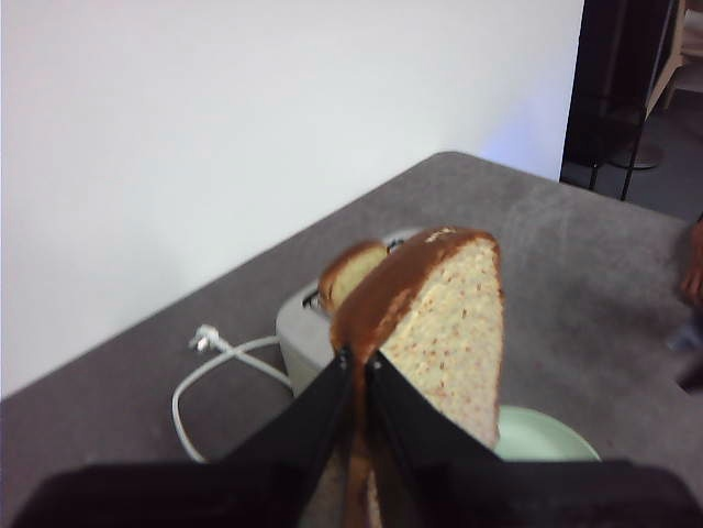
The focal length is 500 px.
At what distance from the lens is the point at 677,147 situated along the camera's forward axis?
2.726 m

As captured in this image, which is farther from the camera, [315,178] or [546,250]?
[315,178]

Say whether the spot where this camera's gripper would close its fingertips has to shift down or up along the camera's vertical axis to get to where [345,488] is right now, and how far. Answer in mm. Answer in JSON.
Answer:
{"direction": "down", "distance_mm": 22}

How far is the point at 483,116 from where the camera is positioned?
132.2 centimetres

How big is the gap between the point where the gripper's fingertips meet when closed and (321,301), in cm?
42.5

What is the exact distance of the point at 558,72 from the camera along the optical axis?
1.505 m

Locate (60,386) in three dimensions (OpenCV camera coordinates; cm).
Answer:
(-44.3, 18.1, 74.4)

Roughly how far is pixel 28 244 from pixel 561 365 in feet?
2.431

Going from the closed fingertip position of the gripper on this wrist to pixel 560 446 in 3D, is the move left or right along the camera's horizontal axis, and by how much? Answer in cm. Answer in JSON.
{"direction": "right", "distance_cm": 22.9}

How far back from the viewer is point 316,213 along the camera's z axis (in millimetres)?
1038

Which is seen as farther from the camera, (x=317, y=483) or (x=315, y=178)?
(x=315, y=178)

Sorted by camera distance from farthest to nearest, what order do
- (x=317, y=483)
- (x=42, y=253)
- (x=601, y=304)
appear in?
(x=601, y=304)
(x=42, y=253)
(x=317, y=483)

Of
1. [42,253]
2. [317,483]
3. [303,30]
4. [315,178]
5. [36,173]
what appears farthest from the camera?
[315,178]

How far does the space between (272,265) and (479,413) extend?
77.0 centimetres

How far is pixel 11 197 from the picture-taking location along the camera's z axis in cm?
64.0

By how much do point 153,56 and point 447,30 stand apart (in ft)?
2.154

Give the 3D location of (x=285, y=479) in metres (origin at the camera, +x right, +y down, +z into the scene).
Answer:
(-0.009, 0.026, 0.061)

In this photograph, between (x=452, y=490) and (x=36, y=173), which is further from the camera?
(x=36, y=173)

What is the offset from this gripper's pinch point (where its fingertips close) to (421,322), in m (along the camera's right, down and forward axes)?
(0.018, -0.010, 0.012)

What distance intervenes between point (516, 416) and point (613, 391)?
14.1cm

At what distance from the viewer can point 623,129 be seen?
7.081ft

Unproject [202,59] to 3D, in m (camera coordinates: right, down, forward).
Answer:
(-0.233, -0.303, 0.742)

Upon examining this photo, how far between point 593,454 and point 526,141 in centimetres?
117.8

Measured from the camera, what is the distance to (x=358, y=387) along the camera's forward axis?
117 millimetres

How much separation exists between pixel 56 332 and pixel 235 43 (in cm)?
51.5

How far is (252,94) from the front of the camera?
2.696 ft

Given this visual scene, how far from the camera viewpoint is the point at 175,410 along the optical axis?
2.239ft
